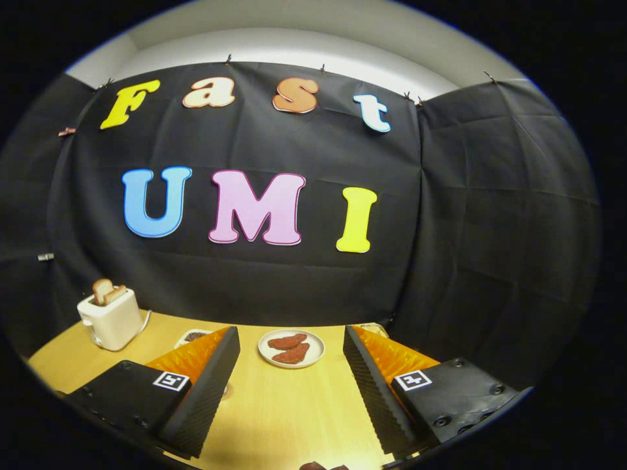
What's the 3D distance pixel (351, 284) to the plate at (312, 358)?
A. 43 centimeters
B. 13 centimeters
C. 24 centimeters
=> A.
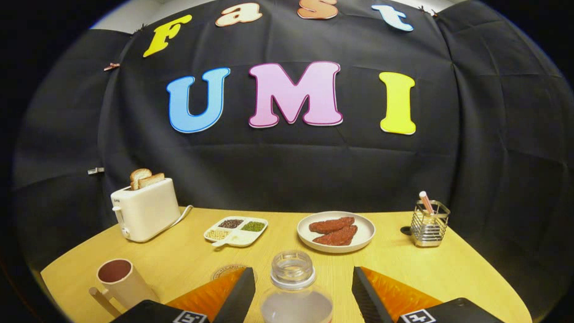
What's the 3D distance pixel (337, 320) to the white toaster at (145, 208)?
A. 55 centimeters
B. 19 centimeters
C. 27 centimeters
D. 39 centimeters
=> A.
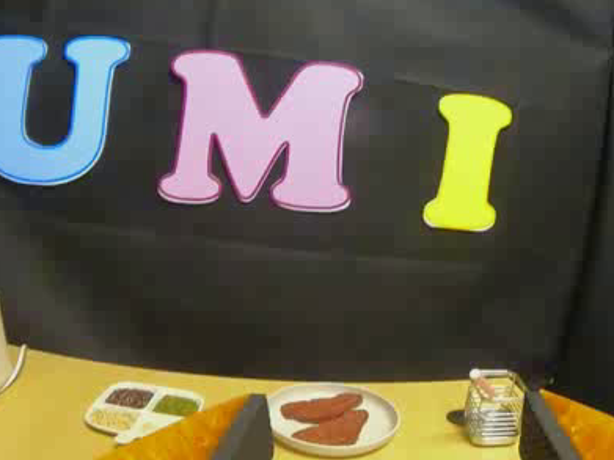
What's the 3D distance pixel (573, 93) to the white plate at (333, 419)?
A. 88 centimeters
B. 41 centimeters
C. 9 centimeters
D. 19 centimeters
=> A.
